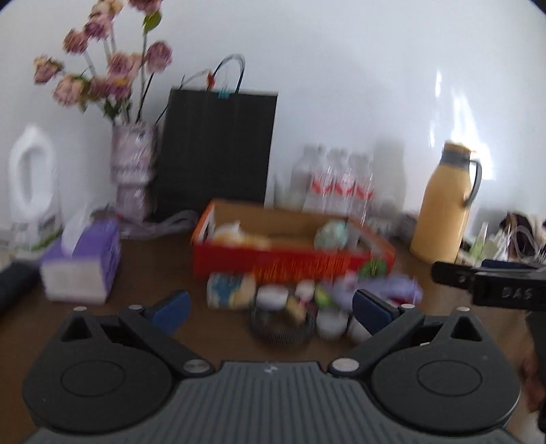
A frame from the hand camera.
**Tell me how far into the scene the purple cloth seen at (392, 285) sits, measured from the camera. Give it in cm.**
32.7 cm

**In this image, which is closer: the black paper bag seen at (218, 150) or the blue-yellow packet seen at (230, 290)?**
the blue-yellow packet

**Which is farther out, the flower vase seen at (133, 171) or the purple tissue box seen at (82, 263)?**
the flower vase

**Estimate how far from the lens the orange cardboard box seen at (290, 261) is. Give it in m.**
0.358 m

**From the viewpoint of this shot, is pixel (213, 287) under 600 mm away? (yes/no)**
yes

